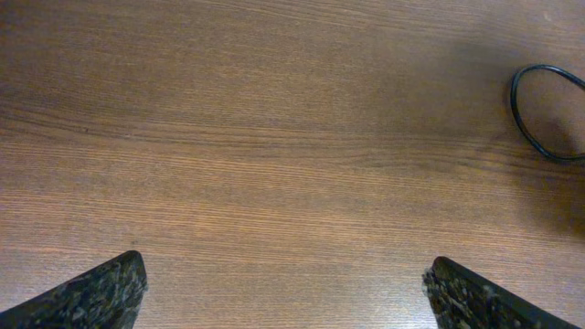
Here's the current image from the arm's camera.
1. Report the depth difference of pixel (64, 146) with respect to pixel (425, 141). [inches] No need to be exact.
-2 inches.
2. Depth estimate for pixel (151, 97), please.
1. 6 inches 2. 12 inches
2
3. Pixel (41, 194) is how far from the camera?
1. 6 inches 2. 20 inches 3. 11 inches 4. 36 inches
3
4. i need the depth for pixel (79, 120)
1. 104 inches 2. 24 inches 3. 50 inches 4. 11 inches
4
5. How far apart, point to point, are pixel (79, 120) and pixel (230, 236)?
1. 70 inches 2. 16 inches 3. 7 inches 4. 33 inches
3
